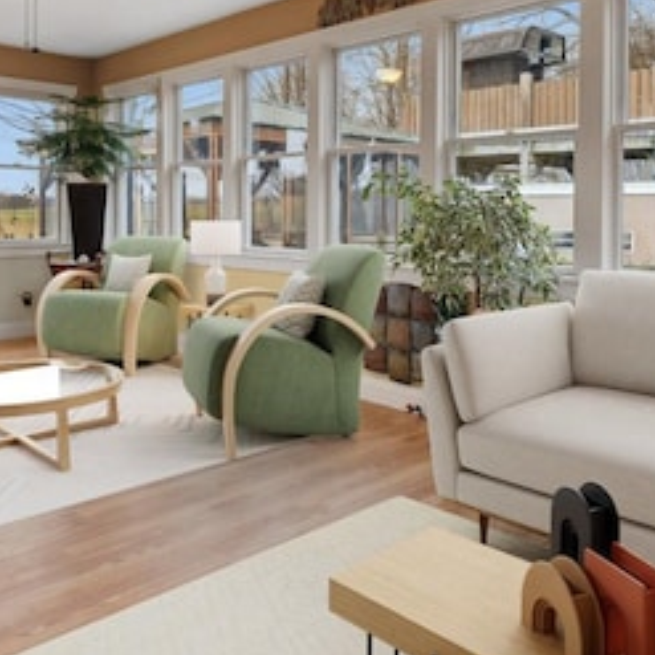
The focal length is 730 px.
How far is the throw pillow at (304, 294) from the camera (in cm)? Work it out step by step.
Endpoints: (307, 268), (289, 336)
True size ≈ 34.4 cm
Size in the image = √((307 − 289)² + (336 − 268)²) = 70 px
Depth = focal length × true size / size in the image = 730 × 34.4 / 70 = 358.7 cm
